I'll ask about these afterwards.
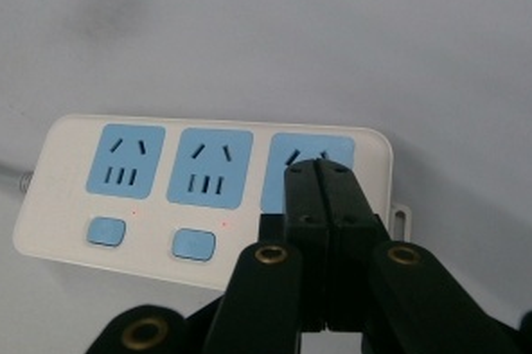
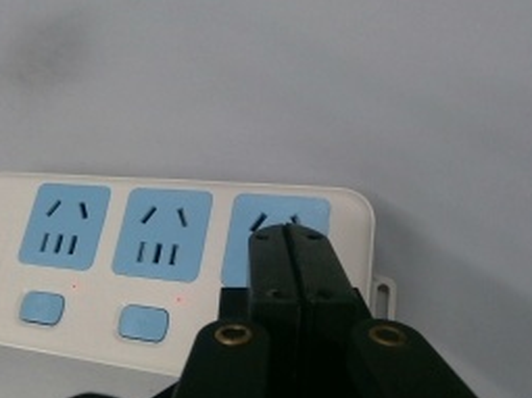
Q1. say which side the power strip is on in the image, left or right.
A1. left

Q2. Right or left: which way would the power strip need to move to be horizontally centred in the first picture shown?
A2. right

